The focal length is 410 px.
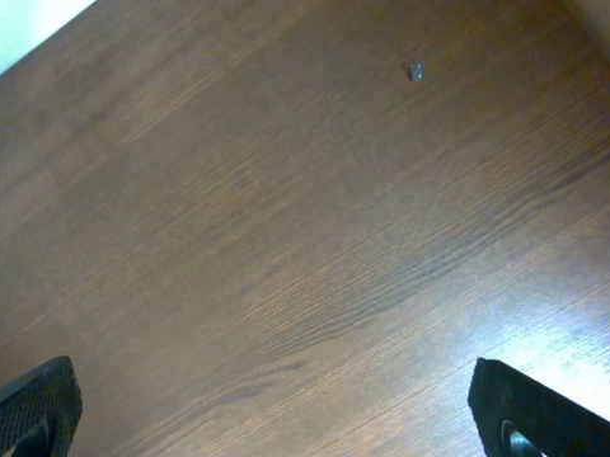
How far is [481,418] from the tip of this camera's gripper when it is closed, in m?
0.046

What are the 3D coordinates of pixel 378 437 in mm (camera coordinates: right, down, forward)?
(66, 190, 379)

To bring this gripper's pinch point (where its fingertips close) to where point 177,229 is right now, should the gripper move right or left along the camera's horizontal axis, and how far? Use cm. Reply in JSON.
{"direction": "left", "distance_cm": 11.9}

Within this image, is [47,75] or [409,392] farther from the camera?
[47,75]

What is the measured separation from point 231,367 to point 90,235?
0.193 m

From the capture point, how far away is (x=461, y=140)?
38.1cm

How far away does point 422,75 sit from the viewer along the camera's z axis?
0.385 metres

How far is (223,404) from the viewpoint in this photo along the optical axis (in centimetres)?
38.9

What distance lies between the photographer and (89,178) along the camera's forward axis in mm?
403

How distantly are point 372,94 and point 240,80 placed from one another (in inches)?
4.99

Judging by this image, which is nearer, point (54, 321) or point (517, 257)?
point (517, 257)

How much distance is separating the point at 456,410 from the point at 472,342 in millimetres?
63

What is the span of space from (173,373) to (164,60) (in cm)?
31.0

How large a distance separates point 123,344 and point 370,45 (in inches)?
14.75

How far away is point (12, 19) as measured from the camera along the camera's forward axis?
1.218 ft

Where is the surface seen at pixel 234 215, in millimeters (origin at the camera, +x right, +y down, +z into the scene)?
(-68, -13, 393)

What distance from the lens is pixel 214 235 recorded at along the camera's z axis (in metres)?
0.394

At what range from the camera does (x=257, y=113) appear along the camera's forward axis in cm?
39.4

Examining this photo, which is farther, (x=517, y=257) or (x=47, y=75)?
(x=47, y=75)

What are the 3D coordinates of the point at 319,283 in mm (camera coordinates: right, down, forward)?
(13, 51, 386)

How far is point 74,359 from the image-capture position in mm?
400

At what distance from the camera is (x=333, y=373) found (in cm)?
38.3

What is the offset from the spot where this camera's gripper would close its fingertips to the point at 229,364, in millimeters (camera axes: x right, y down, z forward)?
(-66, 96, 295)

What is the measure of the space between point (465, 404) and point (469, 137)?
0.783 feet

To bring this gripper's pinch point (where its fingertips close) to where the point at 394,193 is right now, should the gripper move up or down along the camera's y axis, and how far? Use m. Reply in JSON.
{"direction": "up", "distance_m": 0.066}
